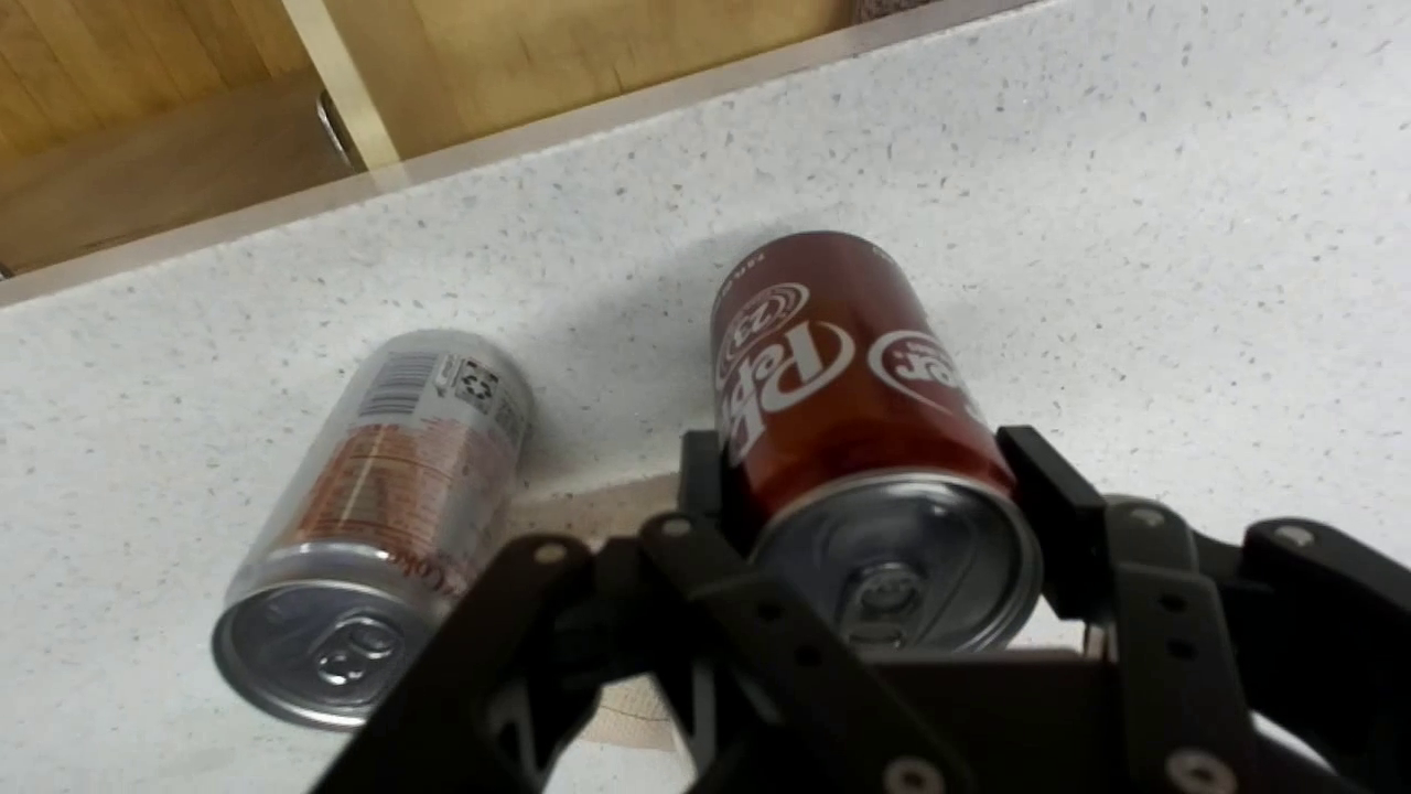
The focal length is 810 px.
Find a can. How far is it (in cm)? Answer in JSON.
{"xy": [375, 547], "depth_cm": 17.2}
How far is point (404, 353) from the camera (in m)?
0.230
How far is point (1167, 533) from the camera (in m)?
0.122
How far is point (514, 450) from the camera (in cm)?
23.6
